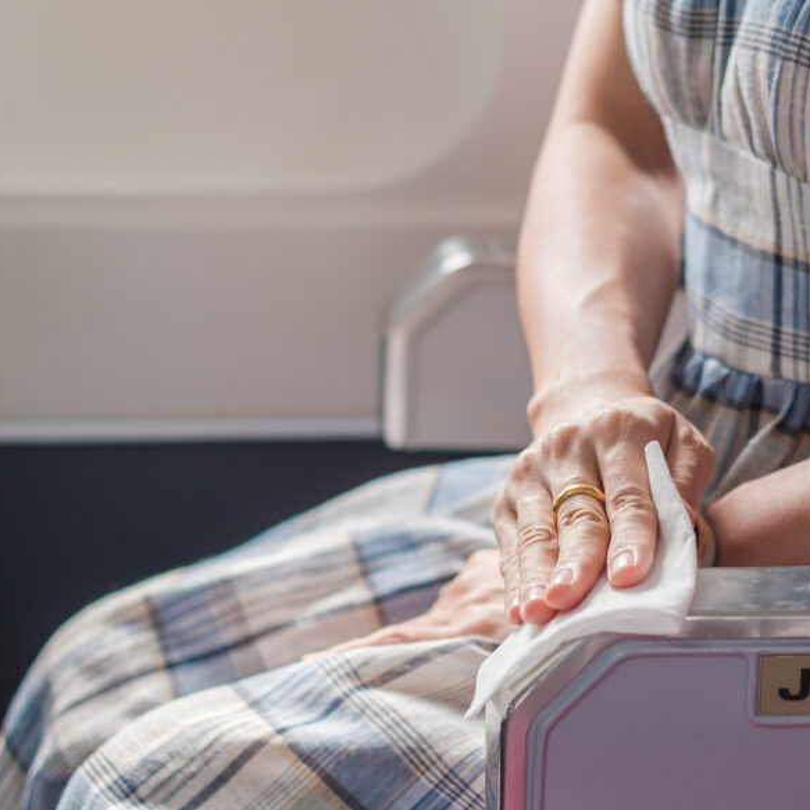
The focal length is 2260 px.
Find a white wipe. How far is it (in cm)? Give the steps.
Location: (609, 600)
Endpoints: (468, 717), (691, 530)
Size in pixels = √((691 − 468)² + (717 − 530)²) = 291 px
Real size ≈ 15.0 cm
Depth = focal length × real size / size in pixels = 2260 × 15.0 / 291 = 116.5 cm
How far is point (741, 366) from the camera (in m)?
1.559
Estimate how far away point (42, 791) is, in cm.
155.2
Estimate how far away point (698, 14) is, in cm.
146.3
